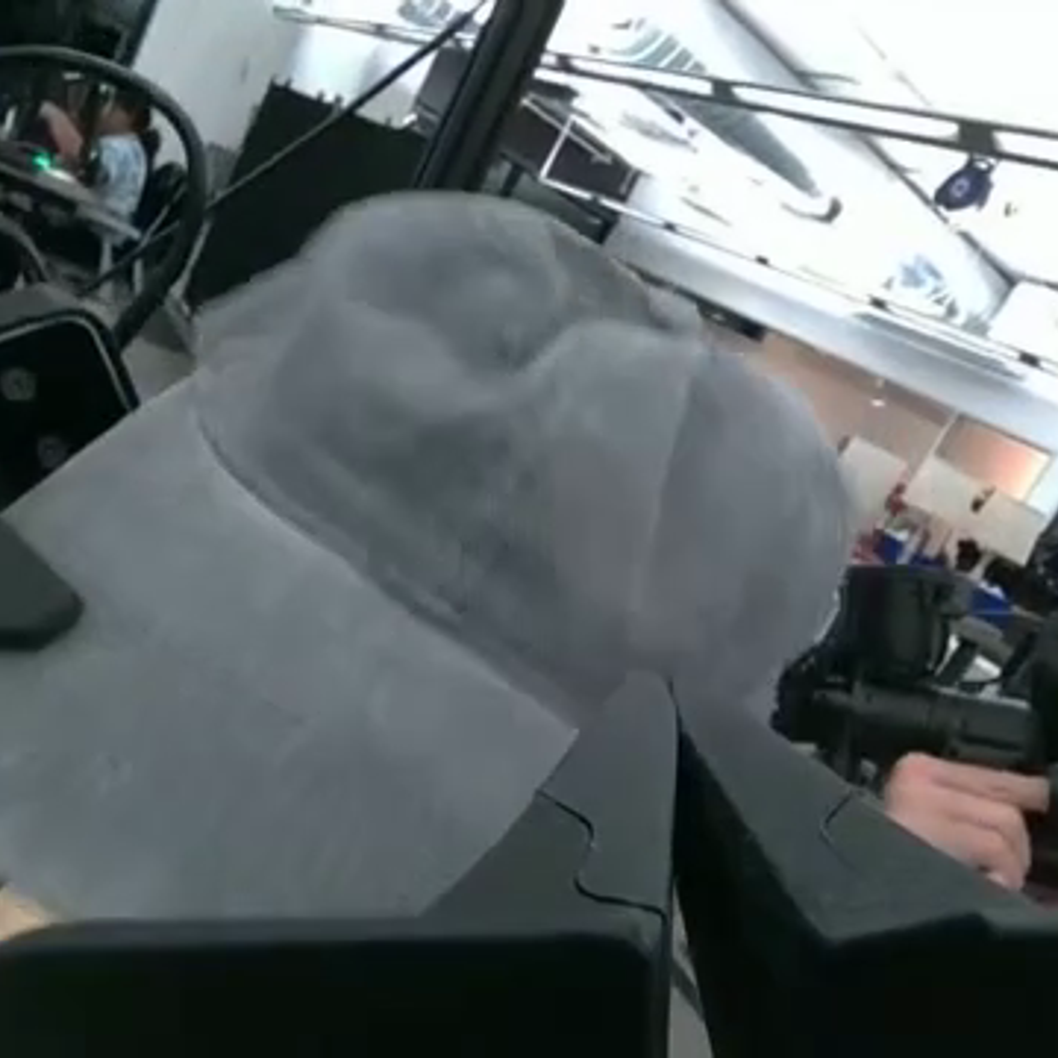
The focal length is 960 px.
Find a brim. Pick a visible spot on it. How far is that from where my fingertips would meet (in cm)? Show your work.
Where the fingertips would meet: at (650, 704), depth ≈ 11.0 cm
Brim: at (257, 753), depth ≈ 14.4 cm
Forward = object depth - fingertip depth = 14.4 - 11.0 = 3.4 cm
Right of the fingertips ≈ -5.6 cm
Down from the fingertips ≈ 1.4 cm
Distance = √(forward² + right² + down²) = √(3.4² + (-5.6)² + 1.4²) = 6.7 cm
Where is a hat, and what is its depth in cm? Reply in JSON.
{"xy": [474, 501], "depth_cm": 15.9}
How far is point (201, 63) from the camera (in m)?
5.067
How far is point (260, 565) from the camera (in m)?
0.157
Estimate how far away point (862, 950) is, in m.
0.051
